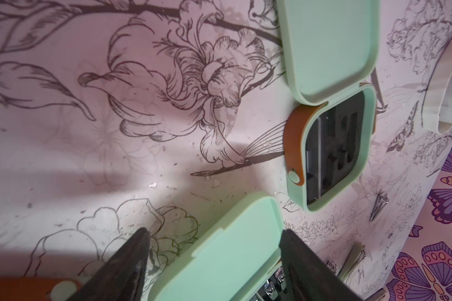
How far apart are the jaw tips and the case at pixel (328, 11)?
A) 16.8 cm B) 9.9 cm
A

